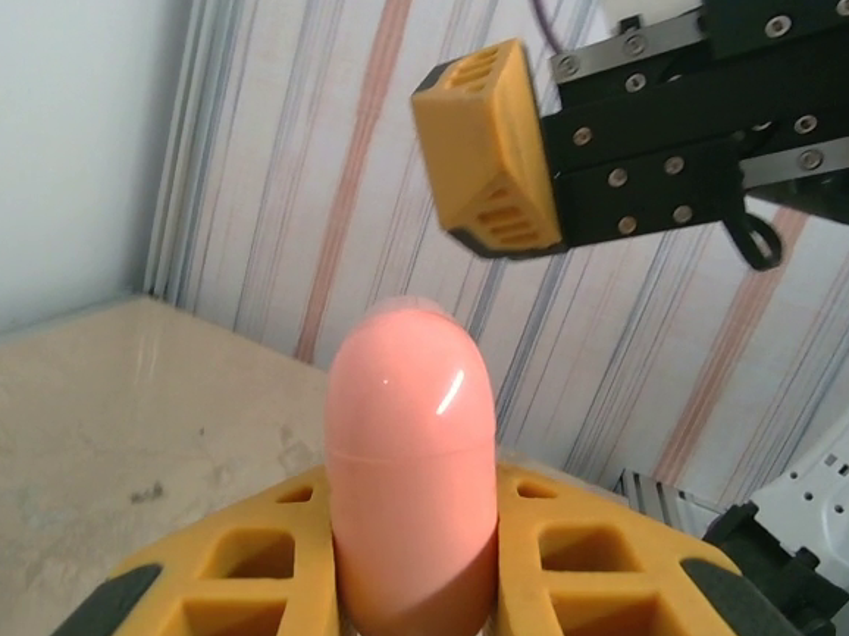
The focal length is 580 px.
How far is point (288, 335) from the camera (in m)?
0.855
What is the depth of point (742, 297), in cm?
68.2
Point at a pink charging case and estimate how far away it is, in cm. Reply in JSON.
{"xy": [412, 450], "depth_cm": 6.2}
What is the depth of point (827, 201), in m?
0.243
